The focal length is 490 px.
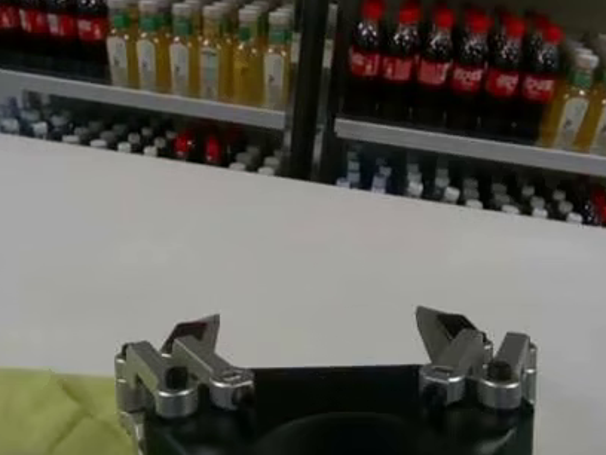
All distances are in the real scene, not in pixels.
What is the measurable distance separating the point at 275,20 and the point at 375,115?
285mm

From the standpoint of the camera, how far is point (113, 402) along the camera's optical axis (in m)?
0.293

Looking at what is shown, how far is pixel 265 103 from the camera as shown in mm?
1067

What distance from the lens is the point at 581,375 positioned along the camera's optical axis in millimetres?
349

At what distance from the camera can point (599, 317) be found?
410 millimetres

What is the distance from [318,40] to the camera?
0.896 m

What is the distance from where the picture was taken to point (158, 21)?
3.458 feet

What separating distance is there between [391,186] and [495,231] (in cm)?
66.3

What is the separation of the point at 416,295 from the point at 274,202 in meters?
0.193

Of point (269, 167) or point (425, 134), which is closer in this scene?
point (425, 134)

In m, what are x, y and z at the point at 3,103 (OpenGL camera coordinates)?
(-0.829, 0.344, -1.359)

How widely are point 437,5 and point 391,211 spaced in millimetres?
709

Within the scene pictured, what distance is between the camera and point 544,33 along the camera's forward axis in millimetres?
945

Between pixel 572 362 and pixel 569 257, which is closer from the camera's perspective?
pixel 572 362

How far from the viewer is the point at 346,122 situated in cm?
101.7

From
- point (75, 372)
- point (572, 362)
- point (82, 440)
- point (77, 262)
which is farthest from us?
point (77, 262)

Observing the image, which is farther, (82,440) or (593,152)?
(593,152)

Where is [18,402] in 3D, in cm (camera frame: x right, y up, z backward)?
(-16.4, -10.0, -28.6)

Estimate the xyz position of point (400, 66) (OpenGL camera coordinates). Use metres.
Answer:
(0.198, 0.327, -0.991)

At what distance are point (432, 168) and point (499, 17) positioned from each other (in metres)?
0.379

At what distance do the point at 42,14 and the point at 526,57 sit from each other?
1.029 metres

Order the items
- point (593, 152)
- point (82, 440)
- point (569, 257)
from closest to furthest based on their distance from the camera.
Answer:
point (82, 440)
point (569, 257)
point (593, 152)

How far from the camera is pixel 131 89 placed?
1.095 meters
